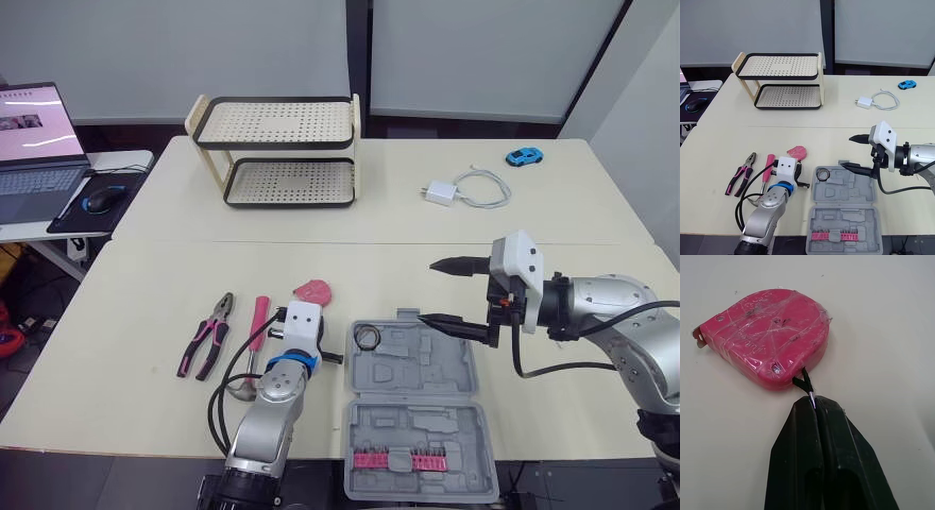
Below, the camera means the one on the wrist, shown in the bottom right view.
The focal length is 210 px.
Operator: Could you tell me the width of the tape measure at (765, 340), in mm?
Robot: 62
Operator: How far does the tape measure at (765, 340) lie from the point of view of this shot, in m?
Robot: 0.108
